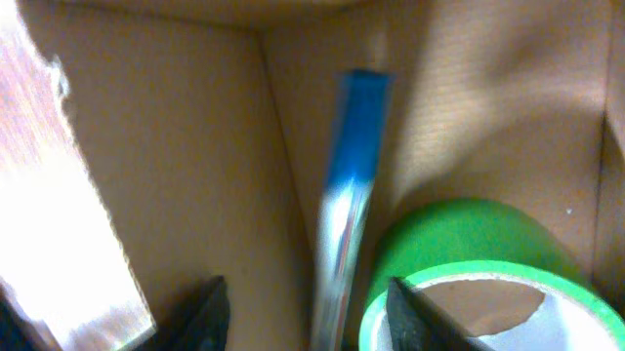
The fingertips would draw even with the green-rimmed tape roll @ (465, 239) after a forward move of 1 inch.
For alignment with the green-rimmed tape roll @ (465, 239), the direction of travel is right.
